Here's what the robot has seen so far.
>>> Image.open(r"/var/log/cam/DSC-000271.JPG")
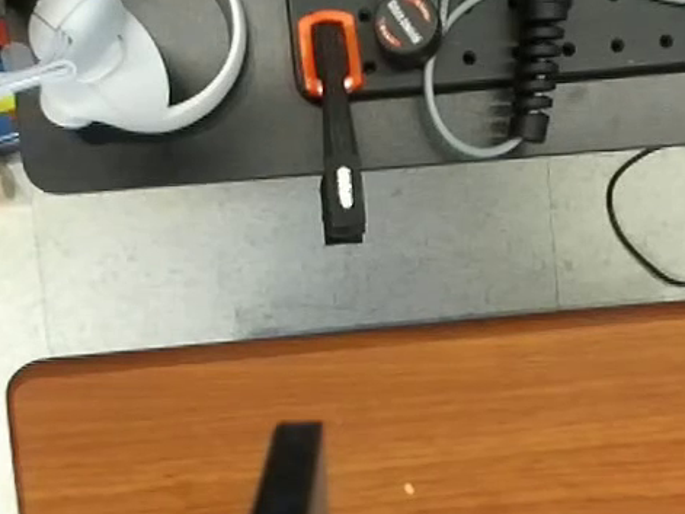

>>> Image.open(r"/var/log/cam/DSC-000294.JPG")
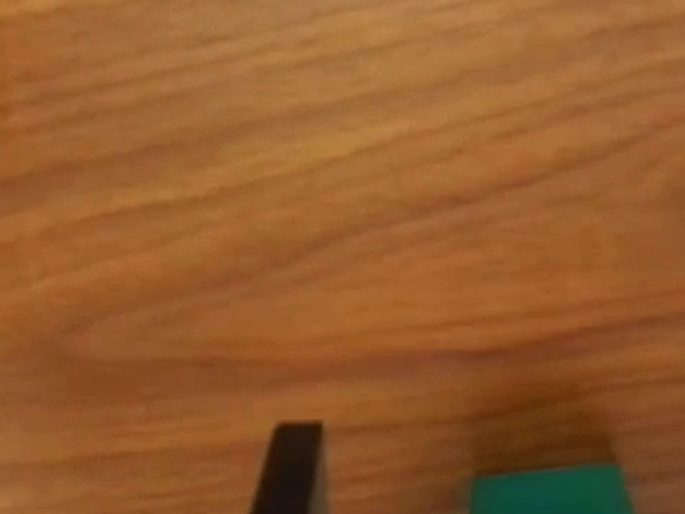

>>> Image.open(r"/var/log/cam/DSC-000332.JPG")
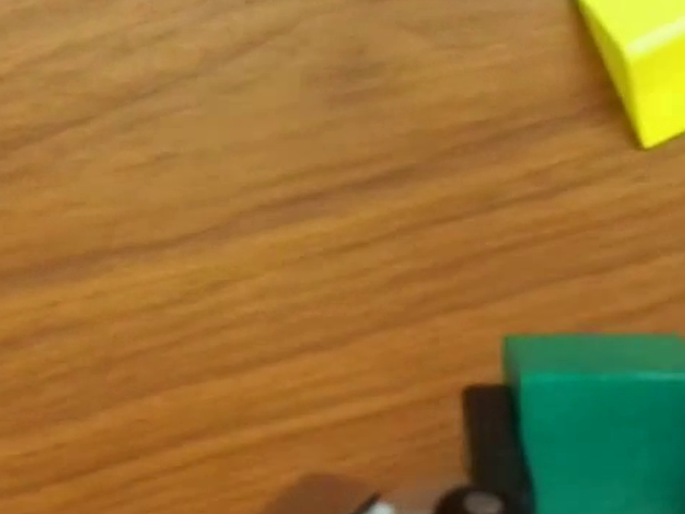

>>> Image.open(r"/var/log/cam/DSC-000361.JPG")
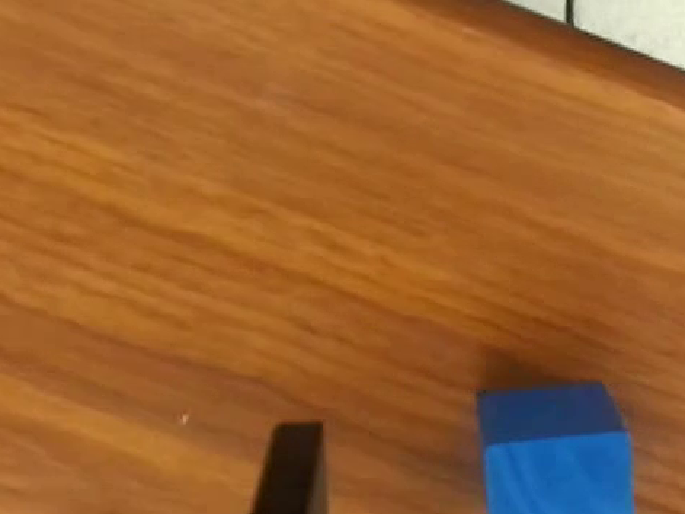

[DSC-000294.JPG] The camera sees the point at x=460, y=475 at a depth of 0.21 metres.
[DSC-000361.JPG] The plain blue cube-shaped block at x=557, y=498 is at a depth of 0.20 metres.
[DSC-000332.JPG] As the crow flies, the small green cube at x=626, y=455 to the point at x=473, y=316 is 0.08 metres.
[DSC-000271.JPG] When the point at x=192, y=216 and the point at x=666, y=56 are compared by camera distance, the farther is the point at x=192, y=216.
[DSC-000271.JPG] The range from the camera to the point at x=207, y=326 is 1.31 metres.
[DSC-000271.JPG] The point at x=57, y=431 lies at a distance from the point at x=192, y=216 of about 0.79 metres.
